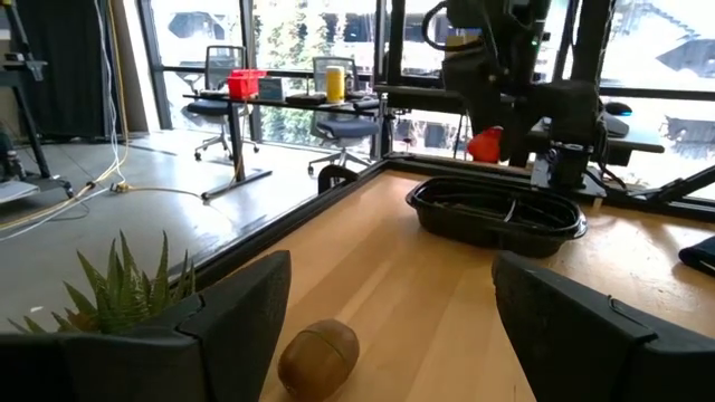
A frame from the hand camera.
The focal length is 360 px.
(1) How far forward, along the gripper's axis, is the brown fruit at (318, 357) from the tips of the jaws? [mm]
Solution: 106 mm
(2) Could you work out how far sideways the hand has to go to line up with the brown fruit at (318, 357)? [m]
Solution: 0.040 m to the left
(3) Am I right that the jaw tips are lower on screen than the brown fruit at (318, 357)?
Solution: no
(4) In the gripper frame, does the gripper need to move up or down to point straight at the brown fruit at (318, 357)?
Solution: down
